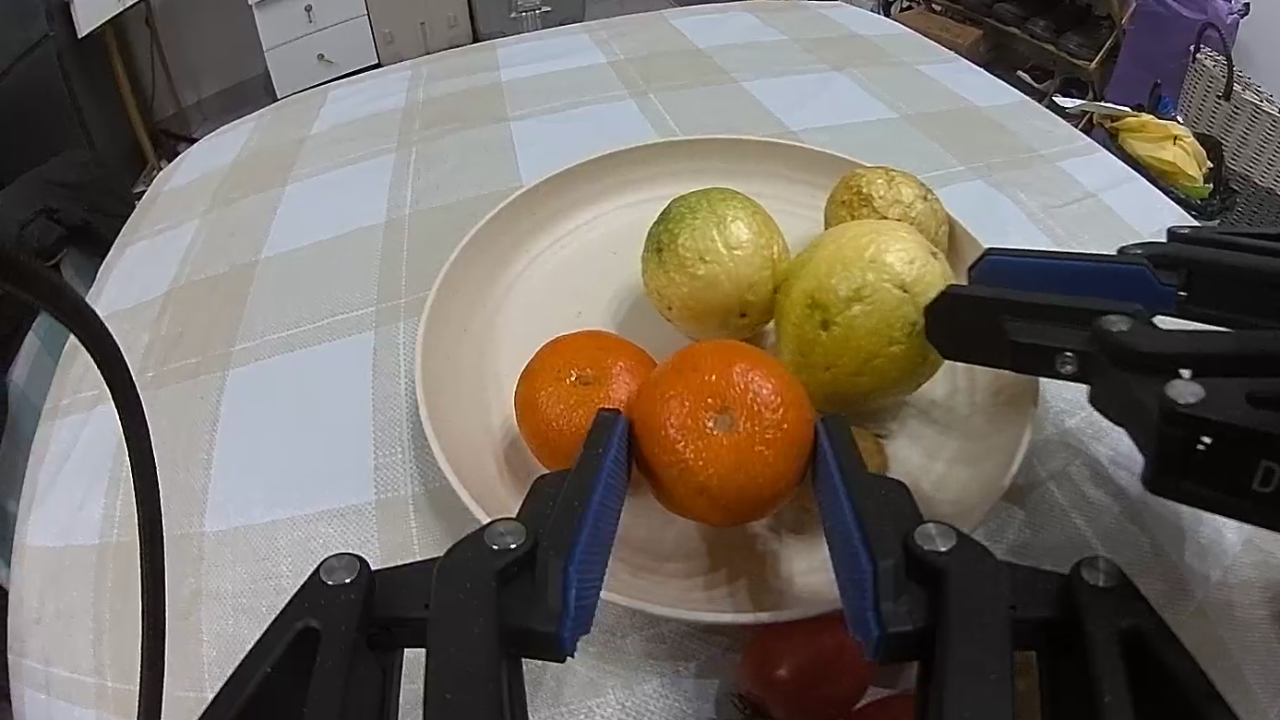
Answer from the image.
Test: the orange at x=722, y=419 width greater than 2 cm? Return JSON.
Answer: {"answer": true}
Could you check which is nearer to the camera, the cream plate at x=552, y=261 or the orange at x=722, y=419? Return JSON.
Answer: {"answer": "orange"}
